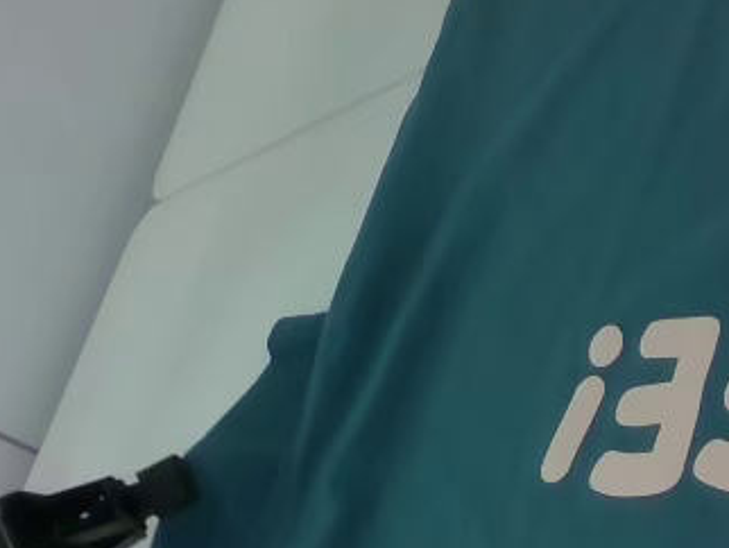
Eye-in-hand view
the depth at the point at (x=494, y=69)?
A) 20 cm B) 57 cm C) 34 cm D) 96 cm
B
Between the point at (x=62, y=44) and the point at (x=338, y=422), what's closest to the camera?
A) the point at (x=338, y=422) B) the point at (x=62, y=44)
A
The point at (x=21, y=272) farther than the point at (x=392, y=270) by?
A) 19 cm B) 35 cm
B
Give the depth of the point at (x=503, y=152) relative to the camera.
A) 29 cm B) 53 cm C) 16 cm
B
